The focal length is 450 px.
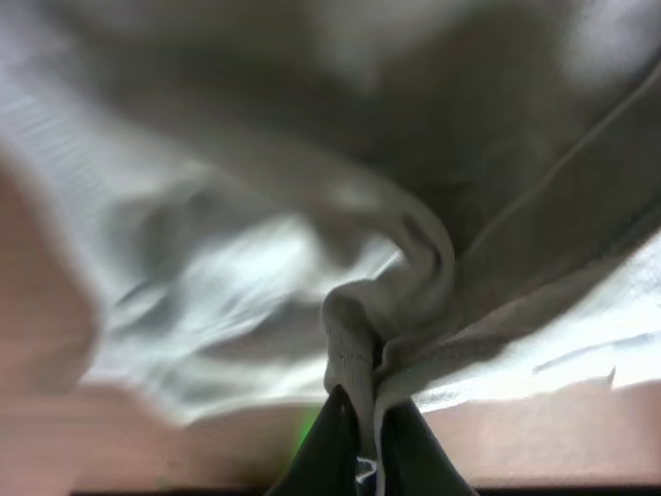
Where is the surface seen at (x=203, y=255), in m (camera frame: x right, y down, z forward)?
(-0.033, 0.002, 0.120)

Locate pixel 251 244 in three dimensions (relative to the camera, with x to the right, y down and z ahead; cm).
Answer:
(-2.0, -0.1, 11.8)

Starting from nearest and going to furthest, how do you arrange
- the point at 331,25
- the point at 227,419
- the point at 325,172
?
1. the point at 331,25
2. the point at 325,172
3. the point at 227,419

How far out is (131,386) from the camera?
0.215 meters

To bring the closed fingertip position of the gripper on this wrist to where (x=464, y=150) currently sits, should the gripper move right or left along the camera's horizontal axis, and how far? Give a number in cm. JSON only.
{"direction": "right", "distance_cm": 2.3}

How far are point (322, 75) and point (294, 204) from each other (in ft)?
0.108

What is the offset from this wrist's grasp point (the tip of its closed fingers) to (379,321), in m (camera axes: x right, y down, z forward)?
(0.006, -0.014, 0.022)

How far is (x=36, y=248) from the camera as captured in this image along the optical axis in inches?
5.75

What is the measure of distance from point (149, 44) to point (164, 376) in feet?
0.315

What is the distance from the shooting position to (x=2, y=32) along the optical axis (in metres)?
0.096

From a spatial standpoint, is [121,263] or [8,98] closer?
[8,98]

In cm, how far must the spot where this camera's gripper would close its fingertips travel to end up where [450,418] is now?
12.7

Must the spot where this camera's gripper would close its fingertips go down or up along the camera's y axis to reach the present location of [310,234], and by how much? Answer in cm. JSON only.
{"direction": "up", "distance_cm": 3.7}

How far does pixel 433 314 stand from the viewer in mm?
115

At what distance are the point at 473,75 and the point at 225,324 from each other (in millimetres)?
92

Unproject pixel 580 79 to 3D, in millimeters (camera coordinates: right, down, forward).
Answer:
(49, -33, 83)

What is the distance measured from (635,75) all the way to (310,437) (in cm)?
8.9

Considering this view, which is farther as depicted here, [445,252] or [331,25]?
[445,252]

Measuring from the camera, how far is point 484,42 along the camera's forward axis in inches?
3.20

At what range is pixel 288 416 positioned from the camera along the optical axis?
22.1 cm

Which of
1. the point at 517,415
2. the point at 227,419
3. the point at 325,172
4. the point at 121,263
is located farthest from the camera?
the point at 227,419

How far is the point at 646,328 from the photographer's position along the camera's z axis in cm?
11.7

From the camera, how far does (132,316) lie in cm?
12.7

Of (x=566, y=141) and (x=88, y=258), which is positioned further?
(x=88, y=258)

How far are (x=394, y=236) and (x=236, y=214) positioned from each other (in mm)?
41

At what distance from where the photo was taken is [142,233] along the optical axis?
5.22 inches

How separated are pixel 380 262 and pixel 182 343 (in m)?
0.064
